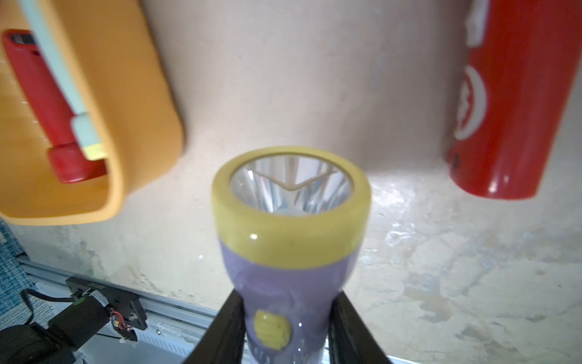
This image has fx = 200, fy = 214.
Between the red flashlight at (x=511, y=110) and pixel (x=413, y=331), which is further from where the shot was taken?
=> pixel (x=413, y=331)
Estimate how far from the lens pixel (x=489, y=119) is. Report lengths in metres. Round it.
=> 0.09 metres
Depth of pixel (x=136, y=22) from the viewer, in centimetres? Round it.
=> 15 centimetres
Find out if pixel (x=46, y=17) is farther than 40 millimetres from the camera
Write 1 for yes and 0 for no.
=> 1
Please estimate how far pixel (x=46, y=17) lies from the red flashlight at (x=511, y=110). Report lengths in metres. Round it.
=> 0.22 metres
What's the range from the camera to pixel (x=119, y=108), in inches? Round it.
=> 5 inches
